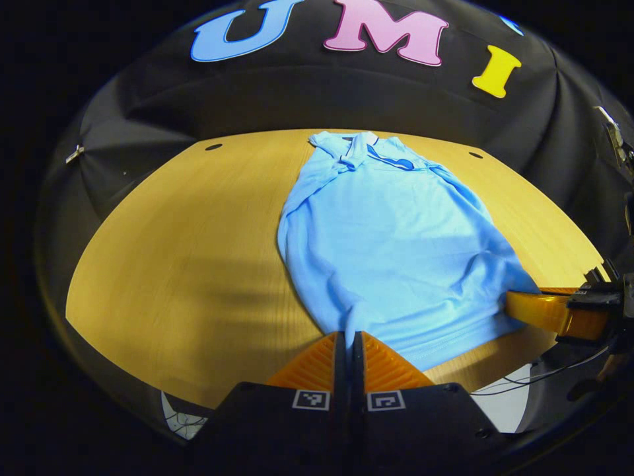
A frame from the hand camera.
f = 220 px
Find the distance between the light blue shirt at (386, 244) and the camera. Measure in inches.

Roughly 8.5 inches.

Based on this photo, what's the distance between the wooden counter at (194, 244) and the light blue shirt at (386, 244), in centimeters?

My estimate is 22.3 centimeters.

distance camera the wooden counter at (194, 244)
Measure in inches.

That's 8.9 inches.

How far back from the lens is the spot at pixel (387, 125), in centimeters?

58.2 centimeters from the camera.

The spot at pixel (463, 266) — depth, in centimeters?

18.4 centimeters.

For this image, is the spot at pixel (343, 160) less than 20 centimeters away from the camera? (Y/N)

N.

